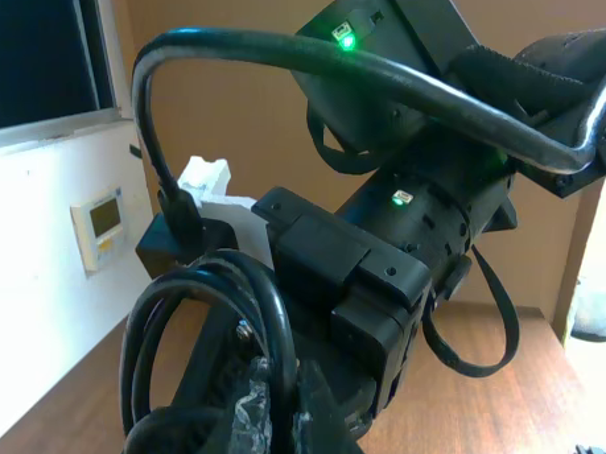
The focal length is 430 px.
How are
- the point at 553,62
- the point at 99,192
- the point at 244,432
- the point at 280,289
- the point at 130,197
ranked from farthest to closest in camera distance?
the point at 130,197, the point at 99,192, the point at 553,62, the point at 280,289, the point at 244,432

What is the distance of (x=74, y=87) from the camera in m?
0.85

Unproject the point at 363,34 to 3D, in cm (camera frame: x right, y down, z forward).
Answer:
(2.4, -7.6, 17.1)

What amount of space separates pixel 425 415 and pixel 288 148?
0.52 meters

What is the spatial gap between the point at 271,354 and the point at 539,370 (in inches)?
28.40

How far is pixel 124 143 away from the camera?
84.4 centimetres

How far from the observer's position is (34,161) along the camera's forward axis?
630 mm

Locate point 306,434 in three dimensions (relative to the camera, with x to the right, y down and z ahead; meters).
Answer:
(0.001, 0.030, 0.062)

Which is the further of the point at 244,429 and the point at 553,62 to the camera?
the point at 553,62

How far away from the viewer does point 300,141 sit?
2.706 feet

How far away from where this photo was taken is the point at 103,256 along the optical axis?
2.539 feet

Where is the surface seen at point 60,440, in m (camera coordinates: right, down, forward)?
(-0.333, 0.292, 0.572)

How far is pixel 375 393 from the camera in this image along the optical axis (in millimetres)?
143

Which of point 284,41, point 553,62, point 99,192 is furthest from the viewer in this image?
point 99,192

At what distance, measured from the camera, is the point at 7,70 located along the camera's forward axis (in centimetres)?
70.1

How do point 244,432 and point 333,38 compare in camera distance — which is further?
point 333,38

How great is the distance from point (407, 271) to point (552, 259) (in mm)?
787

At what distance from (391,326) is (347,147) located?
9.9 cm

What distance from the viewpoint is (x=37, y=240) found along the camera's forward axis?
2.092 feet

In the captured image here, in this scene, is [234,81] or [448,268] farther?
[234,81]

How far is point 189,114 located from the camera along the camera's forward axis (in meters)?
0.86

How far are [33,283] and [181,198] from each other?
573 mm

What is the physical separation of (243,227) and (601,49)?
0.16 metres
